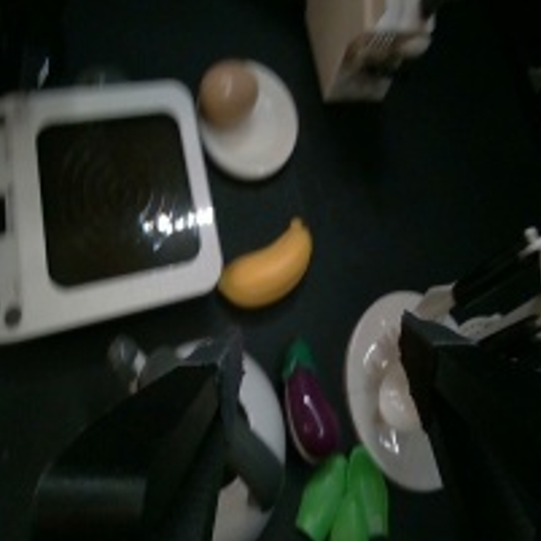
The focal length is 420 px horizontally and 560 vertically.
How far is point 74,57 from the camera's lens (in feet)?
1.461

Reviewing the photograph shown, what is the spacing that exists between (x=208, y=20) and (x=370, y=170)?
22.6 cm

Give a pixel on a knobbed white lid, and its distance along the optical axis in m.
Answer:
[246,114], 0.440 m

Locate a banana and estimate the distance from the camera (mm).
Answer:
[270, 265], 393 mm

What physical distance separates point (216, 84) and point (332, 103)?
14.7 centimetres

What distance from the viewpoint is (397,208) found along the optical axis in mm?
473

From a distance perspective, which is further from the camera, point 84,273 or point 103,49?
point 103,49

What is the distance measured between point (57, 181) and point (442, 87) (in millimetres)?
462

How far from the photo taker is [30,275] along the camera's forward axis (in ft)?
1.123

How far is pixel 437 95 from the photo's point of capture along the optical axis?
0.542 metres

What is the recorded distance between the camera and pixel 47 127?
14.98 inches

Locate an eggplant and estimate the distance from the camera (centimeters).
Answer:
[313,405], 34.7 centimeters

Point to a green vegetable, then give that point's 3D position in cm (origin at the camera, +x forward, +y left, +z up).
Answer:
[348, 518], at (35.6, -6.8, -16.1)

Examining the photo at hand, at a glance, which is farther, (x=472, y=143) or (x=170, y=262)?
(x=472, y=143)

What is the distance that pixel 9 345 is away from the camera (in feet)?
1.161

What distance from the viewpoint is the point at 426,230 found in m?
0.472

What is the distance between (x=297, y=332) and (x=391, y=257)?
0.420 ft

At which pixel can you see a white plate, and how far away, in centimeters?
(362,386), 39.7 centimeters

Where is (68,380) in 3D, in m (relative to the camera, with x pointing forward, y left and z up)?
(0.354, 0.166, -0.068)

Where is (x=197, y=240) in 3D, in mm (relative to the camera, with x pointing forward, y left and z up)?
(379, 64, 19)

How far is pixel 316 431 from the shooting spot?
13.48 inches
